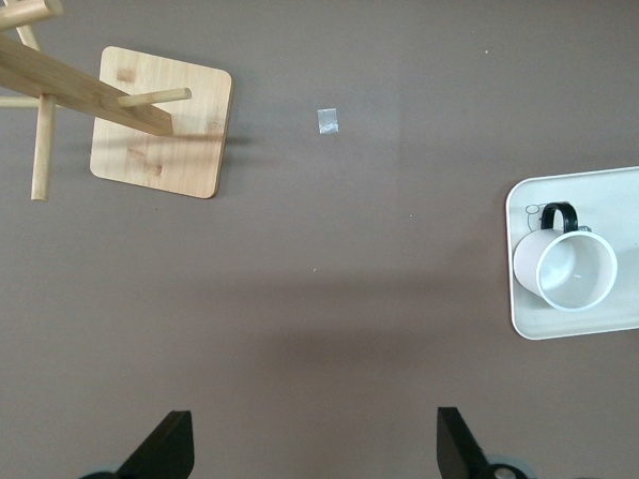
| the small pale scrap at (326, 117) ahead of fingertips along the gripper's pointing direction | 15.0 inches. |
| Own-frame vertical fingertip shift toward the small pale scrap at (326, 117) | Up. |
